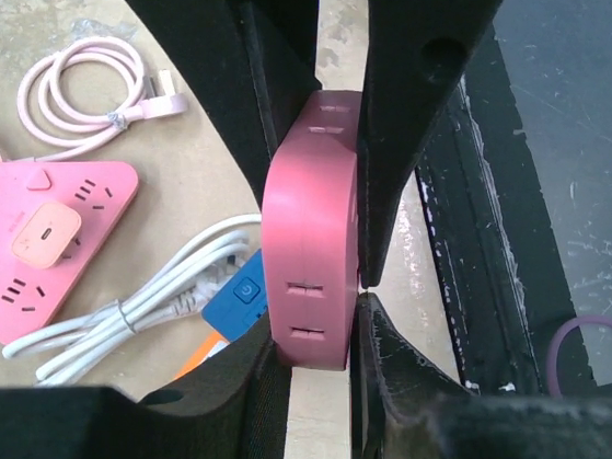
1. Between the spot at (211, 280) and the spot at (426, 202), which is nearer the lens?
The spot at (211, 280)
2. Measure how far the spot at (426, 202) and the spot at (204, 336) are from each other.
8.6 inches
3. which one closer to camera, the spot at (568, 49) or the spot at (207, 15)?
The spot at (207, 15)
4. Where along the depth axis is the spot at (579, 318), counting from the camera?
15.0 inches
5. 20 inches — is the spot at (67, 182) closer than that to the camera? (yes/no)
Yes
